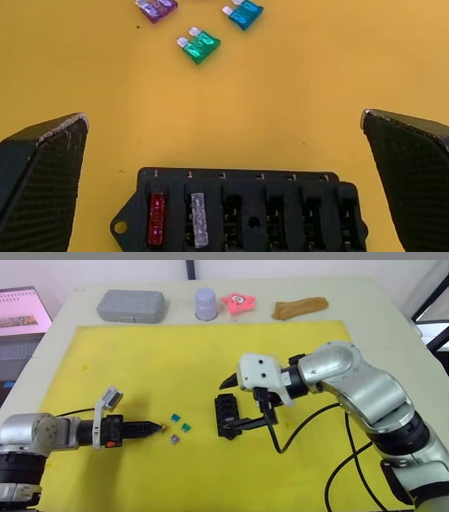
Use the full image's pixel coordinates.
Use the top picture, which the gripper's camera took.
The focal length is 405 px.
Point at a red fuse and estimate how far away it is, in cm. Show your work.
Pixel: (157, 219)
Opposite edges: (154, 246), (157, 193)
Apparent size = √((157 - 154)² + (246 - 193)²) = 53 px
True size ≈ 1.8 cm
Distance from the camera = focal length × true size / apparent size = 405 × 1.8 / 53 = 13.8 cm
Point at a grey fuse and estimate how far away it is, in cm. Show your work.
Pixel: (198, 219)
Opposite edges: (197, 192), (202, 247)
Apparent size = √((202 - 197)² + (247 - 192)²) = 55 px
True size ≈ 1.9 cm
Distance from the camera = focal length × true size / apparent size = 405 × 1.9 / 55 = 14.0 cm
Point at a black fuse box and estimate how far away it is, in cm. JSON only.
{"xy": [243, 229], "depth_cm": 15.2}
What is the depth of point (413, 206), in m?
0.084
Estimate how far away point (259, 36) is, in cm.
22.3
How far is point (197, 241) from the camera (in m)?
0.144
